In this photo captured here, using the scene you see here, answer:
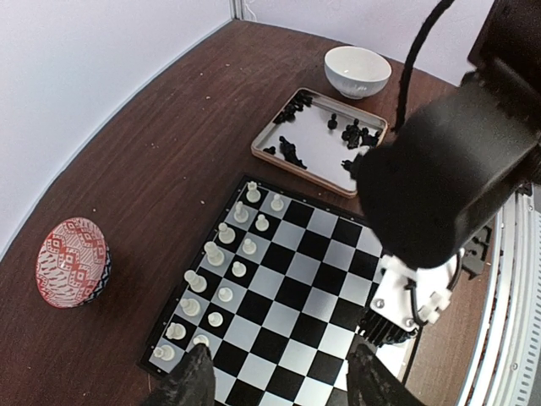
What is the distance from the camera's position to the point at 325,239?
1.101 feet

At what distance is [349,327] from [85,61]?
59.0cm

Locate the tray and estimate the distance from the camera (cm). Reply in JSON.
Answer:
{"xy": [317, 140], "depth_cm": 43.2}

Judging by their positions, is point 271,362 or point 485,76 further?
point 271,362

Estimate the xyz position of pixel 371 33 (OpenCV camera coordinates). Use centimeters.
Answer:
(23.2, -44.0, 58.5)

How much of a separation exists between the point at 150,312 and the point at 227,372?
4.72 inches

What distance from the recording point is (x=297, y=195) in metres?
0.366

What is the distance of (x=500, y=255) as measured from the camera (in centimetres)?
33.5

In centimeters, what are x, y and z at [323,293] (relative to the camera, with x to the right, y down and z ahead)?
(5.0, 9.1, 30.4)

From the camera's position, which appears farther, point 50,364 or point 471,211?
point 50,364

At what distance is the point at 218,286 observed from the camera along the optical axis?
0.308 meters

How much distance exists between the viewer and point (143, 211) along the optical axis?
14.72 inches

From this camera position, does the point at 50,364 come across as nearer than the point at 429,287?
No

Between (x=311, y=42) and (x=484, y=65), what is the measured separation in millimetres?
581

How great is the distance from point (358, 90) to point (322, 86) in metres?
0.089

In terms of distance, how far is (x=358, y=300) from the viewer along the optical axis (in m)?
0.299

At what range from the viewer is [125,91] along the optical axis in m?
0.503

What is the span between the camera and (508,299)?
30.2 cm
